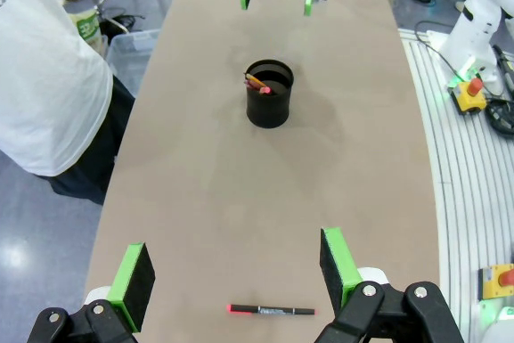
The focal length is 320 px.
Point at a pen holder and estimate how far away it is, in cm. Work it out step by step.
Location: (267, 110)
Endpoints: (269, 60), (269, 127)
Size in pixels = 127 - 60 = 67 px
True size ≈ 12.3 cm
Depth = focal length · true size / size in pixels = 320 · 12.3 / 67 = 58.7 cm
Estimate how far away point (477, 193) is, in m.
0.634
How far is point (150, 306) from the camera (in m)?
0.466
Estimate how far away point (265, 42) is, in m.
0.703
